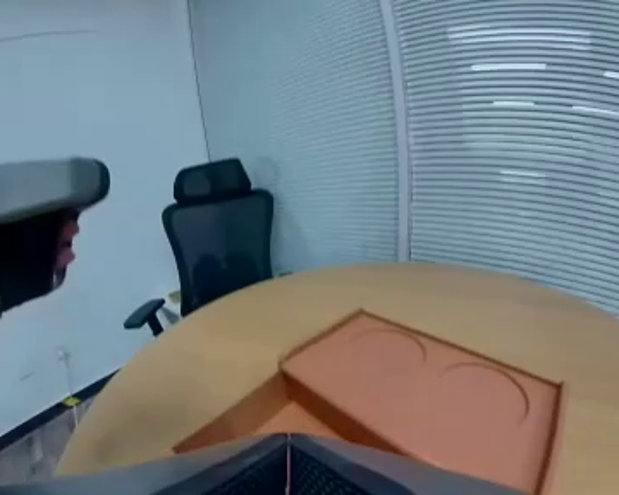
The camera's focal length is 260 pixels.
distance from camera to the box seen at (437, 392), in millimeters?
191 millimeters
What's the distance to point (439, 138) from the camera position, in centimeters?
77.4 centimeters
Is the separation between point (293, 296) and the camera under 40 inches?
yes
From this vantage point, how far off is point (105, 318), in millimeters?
1268 millimeters
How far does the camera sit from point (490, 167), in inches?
27.5 inches
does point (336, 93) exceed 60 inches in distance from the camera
no
